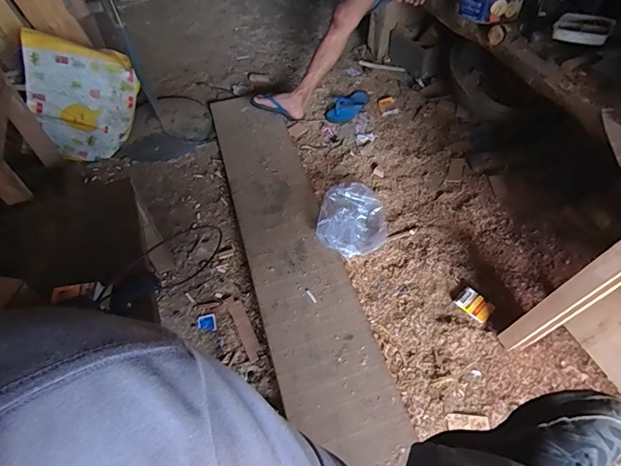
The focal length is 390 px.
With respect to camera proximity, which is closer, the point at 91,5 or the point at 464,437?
the point at 464,437

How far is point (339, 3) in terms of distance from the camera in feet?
4.935

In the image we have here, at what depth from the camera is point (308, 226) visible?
1.272m

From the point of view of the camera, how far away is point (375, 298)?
113.1 centimetres

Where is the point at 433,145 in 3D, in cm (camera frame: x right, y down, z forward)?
(47.7, -34.1, 153.0)

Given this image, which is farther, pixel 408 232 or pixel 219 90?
pixel 219 90

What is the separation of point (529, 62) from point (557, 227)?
50.5 cm

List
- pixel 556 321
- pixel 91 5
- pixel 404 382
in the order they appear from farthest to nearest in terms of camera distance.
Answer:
pixel 91 5 → pixel 404 382 → pixel 556 321

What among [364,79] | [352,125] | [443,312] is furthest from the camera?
[364,79]

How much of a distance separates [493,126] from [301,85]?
747 mm

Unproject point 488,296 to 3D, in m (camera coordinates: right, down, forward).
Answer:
(0.505, 0.180, 1.115)

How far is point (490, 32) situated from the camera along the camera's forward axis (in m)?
1.129

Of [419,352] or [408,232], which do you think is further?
[408,232]

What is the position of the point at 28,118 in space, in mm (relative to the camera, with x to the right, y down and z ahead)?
(-753, -305, 1051)

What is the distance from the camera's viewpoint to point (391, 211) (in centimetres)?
134.2

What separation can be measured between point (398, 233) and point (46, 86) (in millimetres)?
1205

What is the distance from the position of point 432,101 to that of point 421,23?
39.7 cm

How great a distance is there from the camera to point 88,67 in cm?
124.7

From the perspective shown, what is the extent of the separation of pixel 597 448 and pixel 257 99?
4.795ft

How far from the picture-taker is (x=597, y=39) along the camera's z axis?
103.7 centimetres

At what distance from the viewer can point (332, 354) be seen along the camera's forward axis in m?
1.012

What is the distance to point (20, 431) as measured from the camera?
146 millimetres

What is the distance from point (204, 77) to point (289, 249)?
107.5 centimetres
